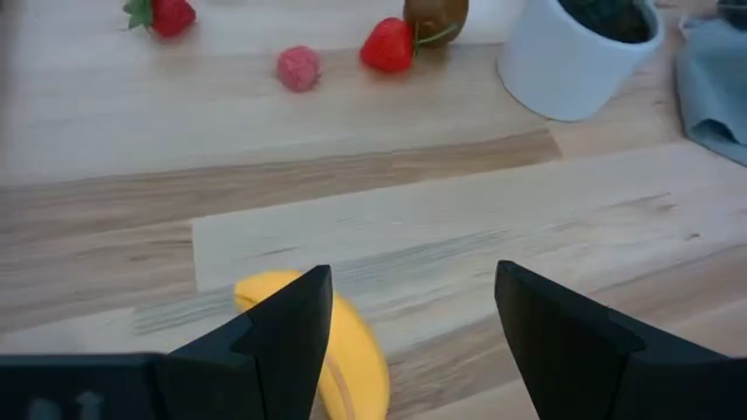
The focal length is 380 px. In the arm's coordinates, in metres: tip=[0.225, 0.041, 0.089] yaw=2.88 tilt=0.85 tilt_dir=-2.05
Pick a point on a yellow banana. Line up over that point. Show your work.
Yellow banana: pixel (346, 349)
Where the gripper would land: (361, 327)
Offset right in the image ≈ -0.007 m
Offset up in the image ≈ -0.010 m
Image right, in the arm's axes = (cos(yaw), sin(yaw)) = (cos(2.88), sin(2.88)) = (-0.966, 0.259)
Image up, in the arm's axes = (-sin(yaw), cos(yaw)) = (-0.259, -0.966)
Move = offset right * image right + offset up * image up = -0.007 * (-0.966, 0.259) + (-0.010) * (-0.259, -0.966) = (0.009, 0.008) m
Goal = tip + move = (0.225, 0.041) + (0.009, 0.008) = (0.234, 0.049) m
Length of the move = sqrt(0.009^2 + 0.008^2) = 0.012 m
Lined up before the move (within 0.02 m)? 0.012 < 0.02, so yes
